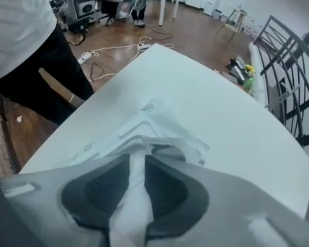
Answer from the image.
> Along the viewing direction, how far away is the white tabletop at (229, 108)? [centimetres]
22.2 centimetres
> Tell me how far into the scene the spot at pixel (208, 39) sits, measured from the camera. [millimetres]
1724 millimetres
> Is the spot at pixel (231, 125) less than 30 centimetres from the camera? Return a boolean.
True
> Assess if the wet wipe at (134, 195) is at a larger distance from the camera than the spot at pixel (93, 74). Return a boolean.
False
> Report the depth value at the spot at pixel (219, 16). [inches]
89.3 inches
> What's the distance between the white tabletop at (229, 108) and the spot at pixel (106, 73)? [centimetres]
127.8 centimetres
